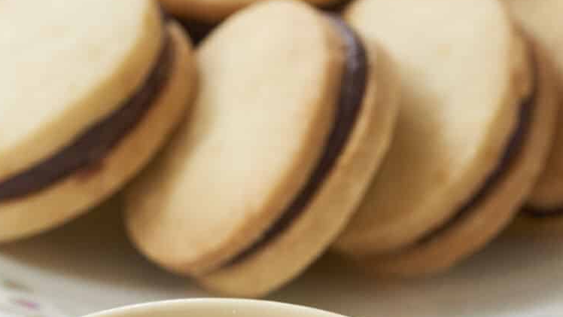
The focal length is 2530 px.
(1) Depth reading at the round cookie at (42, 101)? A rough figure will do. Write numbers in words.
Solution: four hundred ninety-nine millimetres
